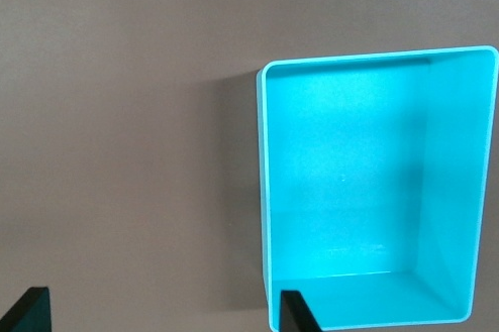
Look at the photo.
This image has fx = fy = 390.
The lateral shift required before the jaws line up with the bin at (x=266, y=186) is 0.094 m to the right.
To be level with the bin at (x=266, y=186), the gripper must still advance 0.274 m.
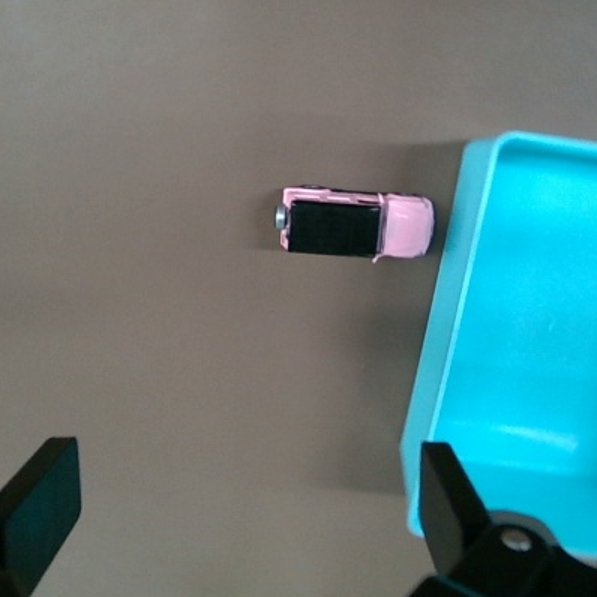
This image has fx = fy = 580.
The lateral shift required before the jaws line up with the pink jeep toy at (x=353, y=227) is 0.061 m to the right.
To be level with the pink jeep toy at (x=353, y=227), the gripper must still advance 0.299 m.
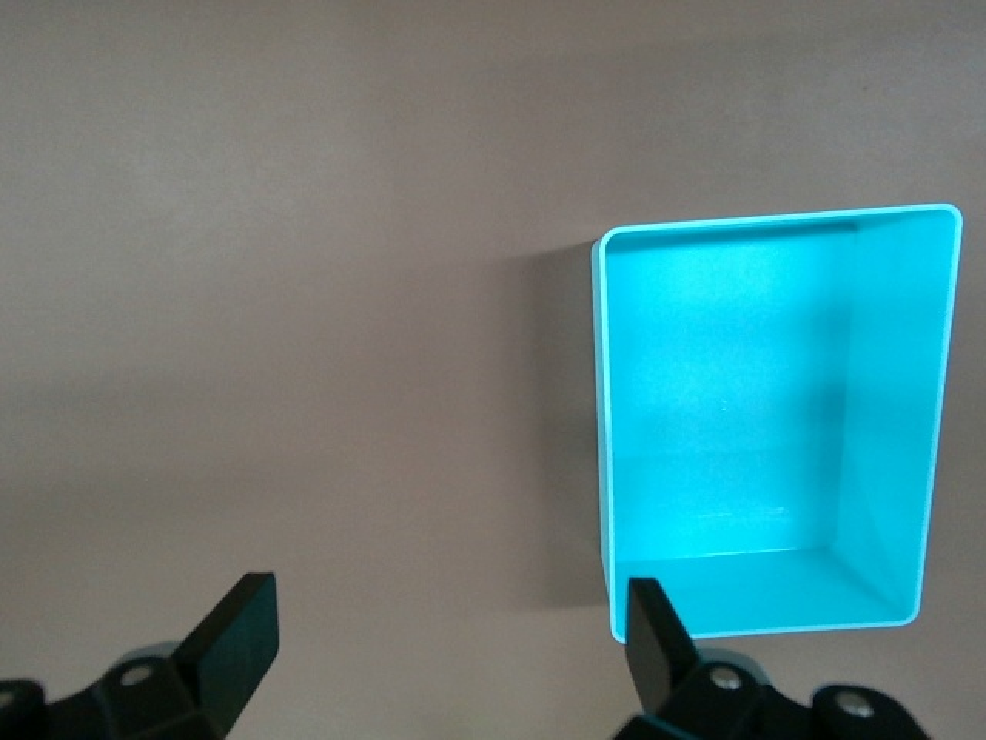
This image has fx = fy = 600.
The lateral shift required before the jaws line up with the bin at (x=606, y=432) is 0.094 m to the right.
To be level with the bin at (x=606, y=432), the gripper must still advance 0.275 m.
